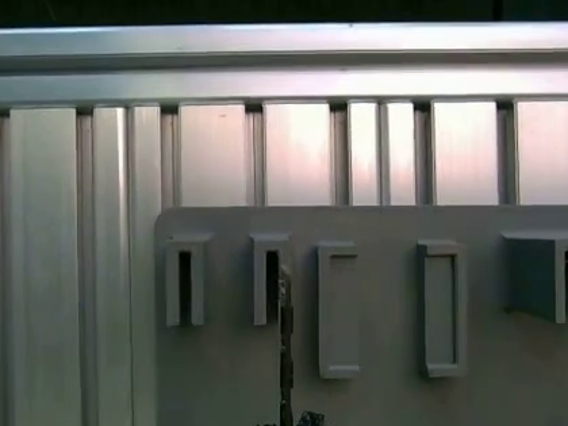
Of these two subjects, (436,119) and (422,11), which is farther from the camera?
(422,11)

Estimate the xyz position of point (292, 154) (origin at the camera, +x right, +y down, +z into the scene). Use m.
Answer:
(0.004, -0.027, 0.252)

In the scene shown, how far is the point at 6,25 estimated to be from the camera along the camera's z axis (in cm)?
104.0

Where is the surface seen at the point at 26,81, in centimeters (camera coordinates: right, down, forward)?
(-12.0, -6.1, 24.2)

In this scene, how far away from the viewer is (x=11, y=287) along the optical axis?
0.24m

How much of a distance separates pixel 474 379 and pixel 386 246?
73mm

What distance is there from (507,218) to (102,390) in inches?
8.02

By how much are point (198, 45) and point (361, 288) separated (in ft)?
0.45

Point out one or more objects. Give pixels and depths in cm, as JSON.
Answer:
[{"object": "grey holder", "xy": [400, 417], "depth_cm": 24.6}]

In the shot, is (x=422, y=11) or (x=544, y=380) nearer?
(x=544, y=380)

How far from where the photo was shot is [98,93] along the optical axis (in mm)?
245

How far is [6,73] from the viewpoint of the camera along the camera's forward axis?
24.9cm

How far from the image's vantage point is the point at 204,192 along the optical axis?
0.25 meters

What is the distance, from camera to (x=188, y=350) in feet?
0.79

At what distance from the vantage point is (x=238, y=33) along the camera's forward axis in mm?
251

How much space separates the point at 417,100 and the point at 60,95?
0.551 ft

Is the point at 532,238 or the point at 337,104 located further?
the point at 337,104

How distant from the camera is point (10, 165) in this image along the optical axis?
0.795 ft
